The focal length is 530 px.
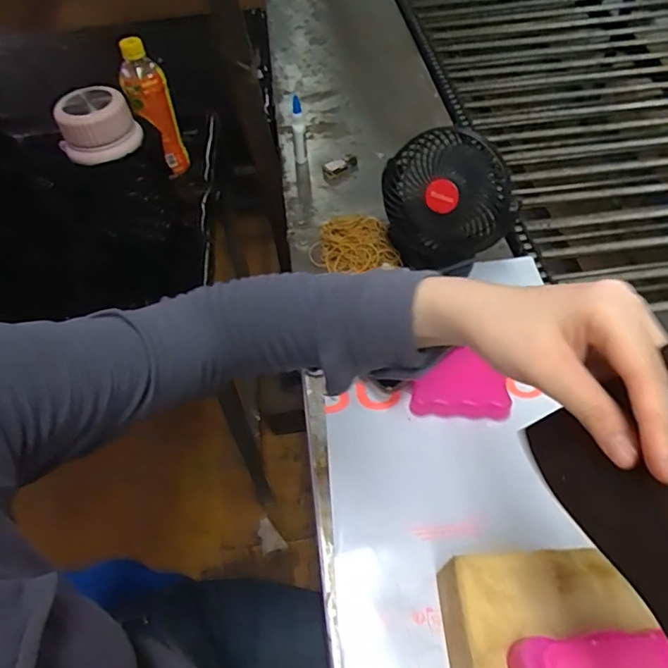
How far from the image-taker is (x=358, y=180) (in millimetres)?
843

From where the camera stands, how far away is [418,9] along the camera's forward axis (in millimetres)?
1177

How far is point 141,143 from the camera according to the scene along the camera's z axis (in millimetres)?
668

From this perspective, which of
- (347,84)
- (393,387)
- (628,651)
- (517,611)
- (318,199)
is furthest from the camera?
(347,84)

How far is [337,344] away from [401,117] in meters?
0.683

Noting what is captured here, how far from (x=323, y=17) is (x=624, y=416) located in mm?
1152

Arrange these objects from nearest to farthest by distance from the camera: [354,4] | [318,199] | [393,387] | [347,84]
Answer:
[393,387] < [318,199] < [347,84] < [354,4]

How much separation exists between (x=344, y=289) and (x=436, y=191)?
0.285 meters

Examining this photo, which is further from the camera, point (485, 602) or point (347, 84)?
point (347, 84)

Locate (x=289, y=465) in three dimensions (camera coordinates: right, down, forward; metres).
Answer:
(-0.110, 0.324, 1.294)

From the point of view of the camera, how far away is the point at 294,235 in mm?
753

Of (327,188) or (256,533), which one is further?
(256,533)

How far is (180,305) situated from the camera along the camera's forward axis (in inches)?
16.27

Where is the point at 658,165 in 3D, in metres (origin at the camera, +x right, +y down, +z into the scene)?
(0.523, -0.272, 0.847)

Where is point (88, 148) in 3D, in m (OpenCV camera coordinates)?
(-0.295, -0.223, 0.632)

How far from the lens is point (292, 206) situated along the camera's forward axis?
0.788 m

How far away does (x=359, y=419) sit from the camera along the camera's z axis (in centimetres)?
57.7

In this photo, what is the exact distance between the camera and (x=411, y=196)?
0.653 meters

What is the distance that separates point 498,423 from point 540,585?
198 mm

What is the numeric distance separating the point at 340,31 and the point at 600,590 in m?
1.068

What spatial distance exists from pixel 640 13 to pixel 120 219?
1199 millimetres

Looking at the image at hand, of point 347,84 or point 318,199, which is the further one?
point 347,84

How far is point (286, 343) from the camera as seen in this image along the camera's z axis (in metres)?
0.396
